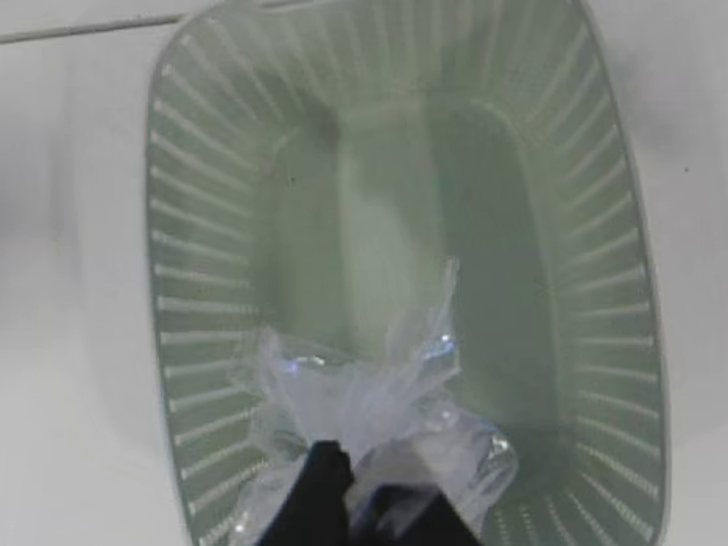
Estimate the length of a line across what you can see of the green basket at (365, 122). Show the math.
Actual size: about 15.7 cm
Edges: (155, 310), (651, 270)
Size in the image = sqrt((651 - 155)^2 + (310 - 270)^2) = 498 px
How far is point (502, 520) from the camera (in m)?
0.286
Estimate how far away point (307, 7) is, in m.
0.267
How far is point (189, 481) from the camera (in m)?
0.249
